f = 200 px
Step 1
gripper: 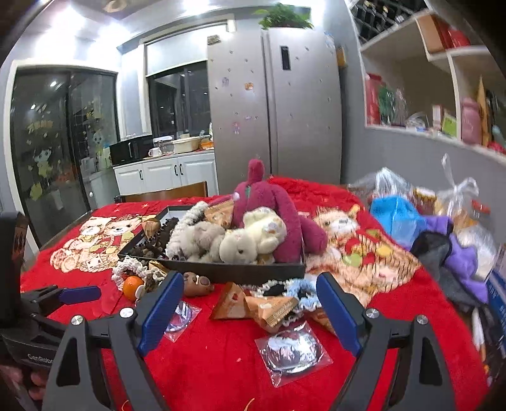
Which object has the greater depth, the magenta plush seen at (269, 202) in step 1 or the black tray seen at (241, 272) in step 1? magenta plush
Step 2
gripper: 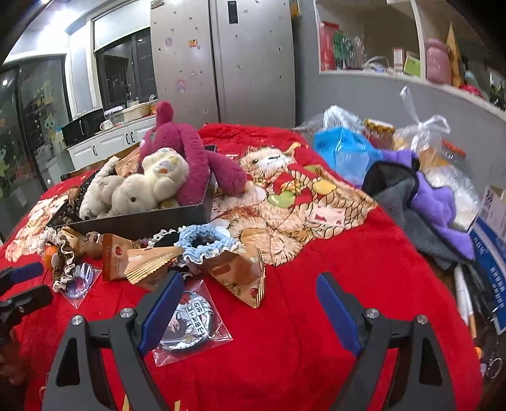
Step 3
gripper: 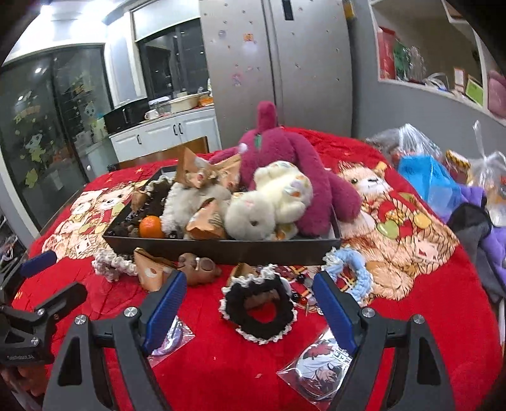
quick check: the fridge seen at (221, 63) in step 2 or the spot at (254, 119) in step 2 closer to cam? fridge seen at (221, 63) in step 2
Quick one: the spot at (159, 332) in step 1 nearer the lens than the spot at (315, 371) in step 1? Yes.
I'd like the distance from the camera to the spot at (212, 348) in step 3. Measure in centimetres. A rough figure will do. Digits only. 14
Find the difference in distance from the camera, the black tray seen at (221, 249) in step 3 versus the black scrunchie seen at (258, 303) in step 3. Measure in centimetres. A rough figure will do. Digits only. 3
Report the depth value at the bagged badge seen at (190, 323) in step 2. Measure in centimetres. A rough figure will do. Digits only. 13
